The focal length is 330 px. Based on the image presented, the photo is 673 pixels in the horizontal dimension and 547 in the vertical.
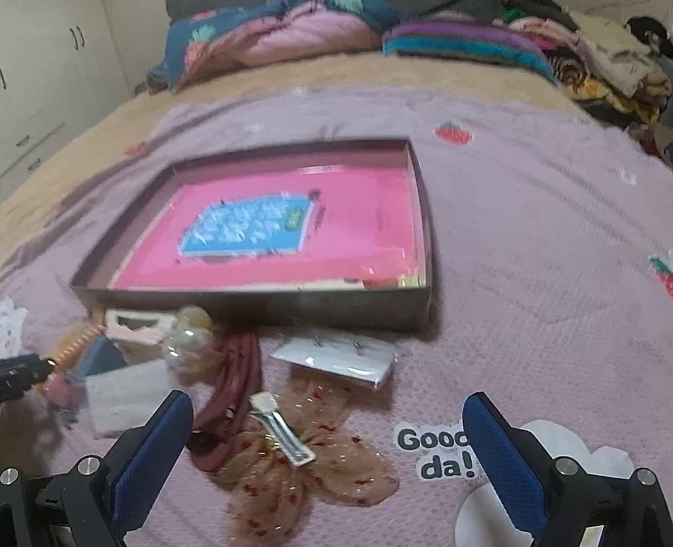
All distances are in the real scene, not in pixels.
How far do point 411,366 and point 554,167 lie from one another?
34.6cm

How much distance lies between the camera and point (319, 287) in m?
0.243

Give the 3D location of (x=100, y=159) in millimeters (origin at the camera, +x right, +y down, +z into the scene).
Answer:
(-609, -314, 668)

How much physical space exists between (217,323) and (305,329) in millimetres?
68

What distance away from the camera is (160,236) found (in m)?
0.324

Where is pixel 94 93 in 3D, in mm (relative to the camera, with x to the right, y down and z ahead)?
(-1880, -1484, 1813)

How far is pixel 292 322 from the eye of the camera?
21.6cm

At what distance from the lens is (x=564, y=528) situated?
0.041m

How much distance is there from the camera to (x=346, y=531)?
127 mm

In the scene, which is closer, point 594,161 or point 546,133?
point 594,161

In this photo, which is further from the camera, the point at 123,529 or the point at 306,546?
the point at 306,546

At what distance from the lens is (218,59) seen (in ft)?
3.606

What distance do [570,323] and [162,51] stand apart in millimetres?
2925

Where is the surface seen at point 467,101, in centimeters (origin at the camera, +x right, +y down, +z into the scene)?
(24.8, -33.1, 53.7)

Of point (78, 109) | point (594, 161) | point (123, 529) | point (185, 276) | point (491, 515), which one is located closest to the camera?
point (123, 529)

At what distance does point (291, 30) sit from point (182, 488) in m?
1.425

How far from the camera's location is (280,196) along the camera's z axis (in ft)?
1.117

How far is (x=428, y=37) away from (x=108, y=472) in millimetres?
1281

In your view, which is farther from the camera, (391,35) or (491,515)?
(391,35)

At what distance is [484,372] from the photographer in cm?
18.0

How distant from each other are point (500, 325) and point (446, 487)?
11.1 cm

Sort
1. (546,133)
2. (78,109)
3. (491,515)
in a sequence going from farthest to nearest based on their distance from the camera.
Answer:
(78,109), (546,133), (491,515)

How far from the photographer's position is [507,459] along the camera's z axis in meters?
0.074
